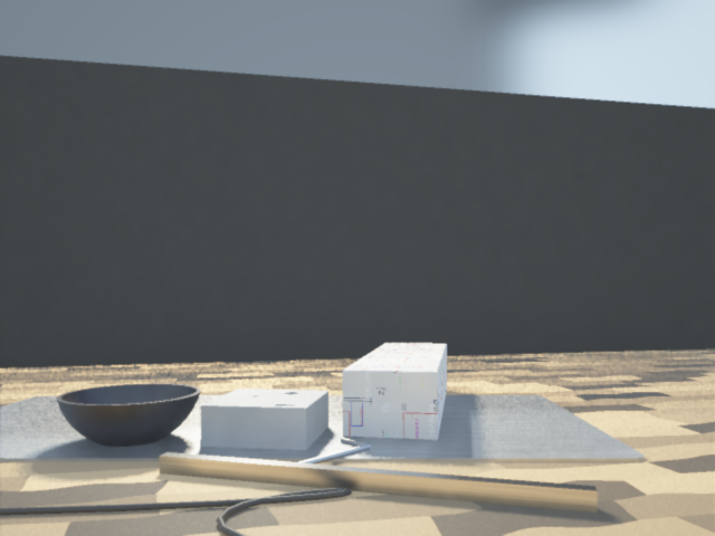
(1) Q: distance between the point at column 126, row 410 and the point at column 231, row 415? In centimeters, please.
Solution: Approx. 7 cm.
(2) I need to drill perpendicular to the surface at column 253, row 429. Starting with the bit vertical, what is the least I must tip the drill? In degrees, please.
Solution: Approx. 90 deg.
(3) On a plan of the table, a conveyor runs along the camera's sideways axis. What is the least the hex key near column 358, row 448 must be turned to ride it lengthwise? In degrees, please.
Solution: Approx. 47 deg.
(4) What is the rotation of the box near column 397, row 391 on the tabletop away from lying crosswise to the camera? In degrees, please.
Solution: Approx. 80 deg.
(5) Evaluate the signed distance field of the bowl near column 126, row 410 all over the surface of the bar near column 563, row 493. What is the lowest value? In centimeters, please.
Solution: Approx. 4 cm.
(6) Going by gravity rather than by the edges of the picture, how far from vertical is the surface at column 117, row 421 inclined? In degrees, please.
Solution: Approx. 28 deg.
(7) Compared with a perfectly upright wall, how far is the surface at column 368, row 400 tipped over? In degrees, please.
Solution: Approx. 0 deg.
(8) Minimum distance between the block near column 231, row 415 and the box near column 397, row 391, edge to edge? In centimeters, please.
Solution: Approx. 2 cm.
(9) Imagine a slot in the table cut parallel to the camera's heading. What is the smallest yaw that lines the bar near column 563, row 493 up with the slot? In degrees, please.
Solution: Approx. 74 deg.
